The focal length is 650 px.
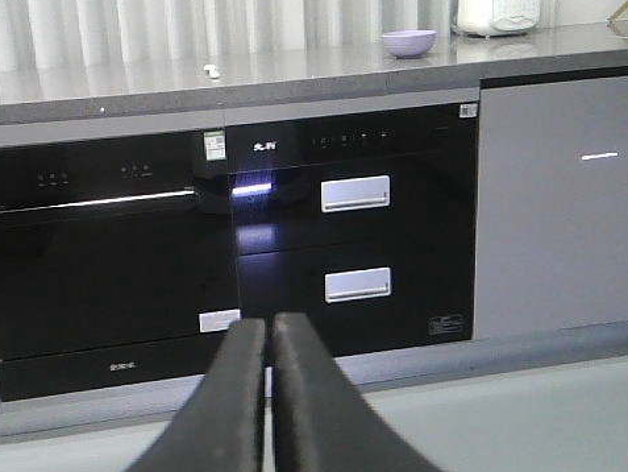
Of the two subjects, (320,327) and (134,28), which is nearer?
(320,327)

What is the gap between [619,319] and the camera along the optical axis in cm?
180.2

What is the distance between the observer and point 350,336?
1654mm

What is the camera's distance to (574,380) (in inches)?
68.48

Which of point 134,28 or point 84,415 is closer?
point 84,415

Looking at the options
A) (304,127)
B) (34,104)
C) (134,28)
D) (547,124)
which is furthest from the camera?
(134,28)

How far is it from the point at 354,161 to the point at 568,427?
77.4 cm

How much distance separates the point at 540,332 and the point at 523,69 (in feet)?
2.283

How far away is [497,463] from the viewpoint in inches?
57.78

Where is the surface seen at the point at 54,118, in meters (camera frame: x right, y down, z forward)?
(-0.535, -0.243, 1.306)

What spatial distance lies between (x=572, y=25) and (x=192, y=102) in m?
1.293

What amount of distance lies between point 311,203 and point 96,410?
73.0cm

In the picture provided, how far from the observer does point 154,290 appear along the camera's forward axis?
4.895 ft

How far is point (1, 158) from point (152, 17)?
0.773 metres

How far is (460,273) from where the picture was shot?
164.8 centimetres

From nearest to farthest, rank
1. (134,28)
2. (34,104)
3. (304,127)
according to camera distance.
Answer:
(34,104), (304,127), (134,28)

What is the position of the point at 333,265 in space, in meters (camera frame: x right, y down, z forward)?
(0.047, 0.070, 1.569)

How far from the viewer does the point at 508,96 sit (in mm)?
1493

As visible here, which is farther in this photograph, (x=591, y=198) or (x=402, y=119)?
(x=591, y=198)

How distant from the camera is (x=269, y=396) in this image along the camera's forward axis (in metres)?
0.118

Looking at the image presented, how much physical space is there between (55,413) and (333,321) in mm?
708

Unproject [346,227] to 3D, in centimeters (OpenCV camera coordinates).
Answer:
(7.7, -2.0, 153.9)

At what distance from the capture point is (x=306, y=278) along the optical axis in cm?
156.6
